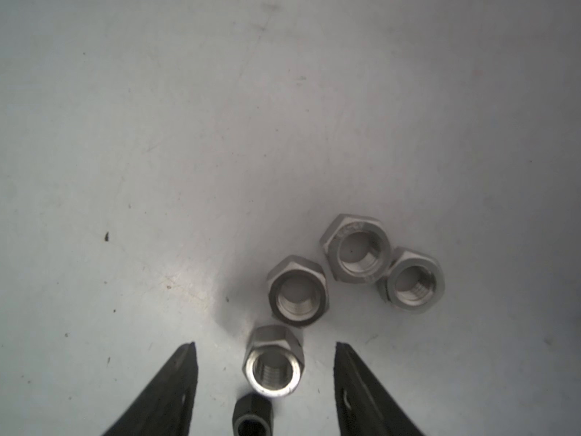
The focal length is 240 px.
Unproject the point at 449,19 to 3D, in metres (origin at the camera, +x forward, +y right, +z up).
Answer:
(0.094, 0.057, 0.067)

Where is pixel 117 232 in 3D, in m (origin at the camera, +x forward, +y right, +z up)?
(0.102, -0.077, -0.006)

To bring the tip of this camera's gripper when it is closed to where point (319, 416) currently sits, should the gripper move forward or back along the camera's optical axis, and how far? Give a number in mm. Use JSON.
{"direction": "forward", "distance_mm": 19}

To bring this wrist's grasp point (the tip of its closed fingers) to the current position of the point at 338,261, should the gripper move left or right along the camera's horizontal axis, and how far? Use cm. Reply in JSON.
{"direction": "right", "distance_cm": 2.7}

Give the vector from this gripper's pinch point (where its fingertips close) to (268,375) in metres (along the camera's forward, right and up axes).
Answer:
(0.011, -0.002, -0.013)

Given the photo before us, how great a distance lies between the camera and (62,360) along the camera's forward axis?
10.9 centimetres

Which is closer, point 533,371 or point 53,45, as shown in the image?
point 53,45

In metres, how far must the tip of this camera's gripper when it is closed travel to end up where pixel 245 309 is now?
0.022

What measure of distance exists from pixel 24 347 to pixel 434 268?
0.190 meters

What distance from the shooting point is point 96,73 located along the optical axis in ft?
0.305

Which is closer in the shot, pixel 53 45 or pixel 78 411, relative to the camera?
pixel 53 45

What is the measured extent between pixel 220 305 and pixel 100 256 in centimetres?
5.9

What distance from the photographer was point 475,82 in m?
0.097

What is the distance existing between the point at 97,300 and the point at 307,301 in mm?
96

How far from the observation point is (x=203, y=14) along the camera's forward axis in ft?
0.300

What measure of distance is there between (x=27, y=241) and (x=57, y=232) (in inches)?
0.64

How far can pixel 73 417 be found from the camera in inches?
4.46

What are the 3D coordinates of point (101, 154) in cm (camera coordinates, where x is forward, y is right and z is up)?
(9.7, -8.1, 2.5)

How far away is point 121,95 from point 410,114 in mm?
116

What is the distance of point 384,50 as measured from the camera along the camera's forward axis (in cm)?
9.5

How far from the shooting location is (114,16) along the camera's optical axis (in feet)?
0.298

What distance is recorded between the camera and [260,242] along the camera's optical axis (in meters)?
0.103

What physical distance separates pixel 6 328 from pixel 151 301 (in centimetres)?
7.7

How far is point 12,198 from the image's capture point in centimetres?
9.9
